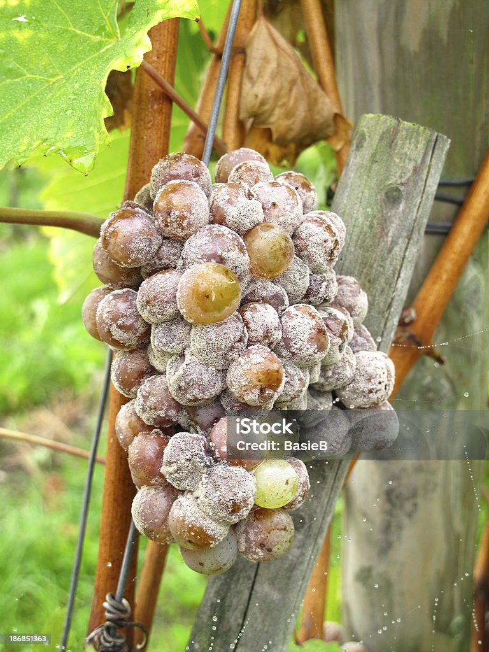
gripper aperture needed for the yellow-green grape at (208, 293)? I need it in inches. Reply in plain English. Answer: My estimate is 0.6 in.
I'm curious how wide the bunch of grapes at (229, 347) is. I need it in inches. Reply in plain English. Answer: About 2.9 in.
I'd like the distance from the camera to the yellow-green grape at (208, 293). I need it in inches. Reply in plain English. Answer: I'd estimate 8.5 in.
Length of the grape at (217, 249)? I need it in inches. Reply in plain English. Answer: Maybe 0.6 in.
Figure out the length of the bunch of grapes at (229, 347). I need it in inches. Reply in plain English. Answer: Somewhere around 4.1 in.
